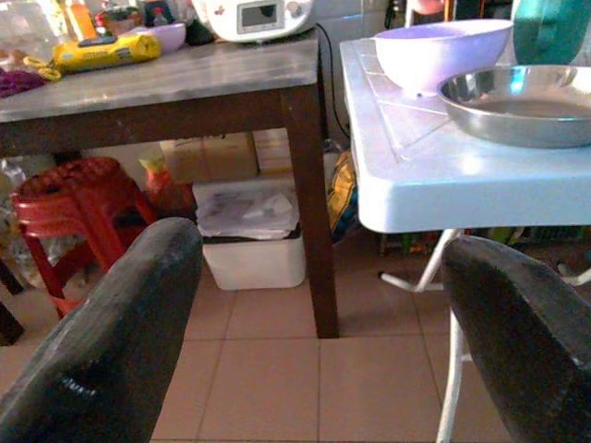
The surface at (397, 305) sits 109.8 cm from the camera.
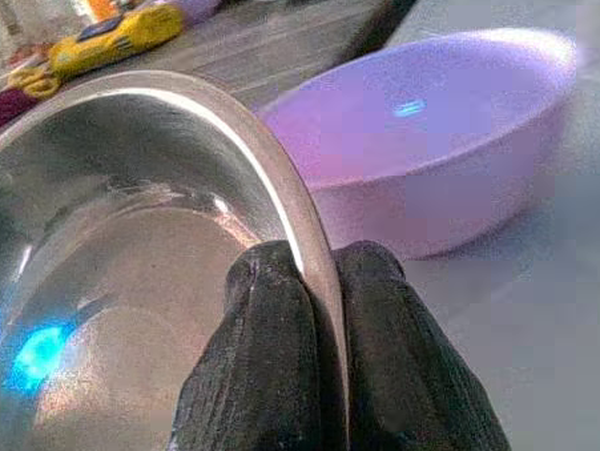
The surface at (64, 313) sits 16.3 cm from the camera.
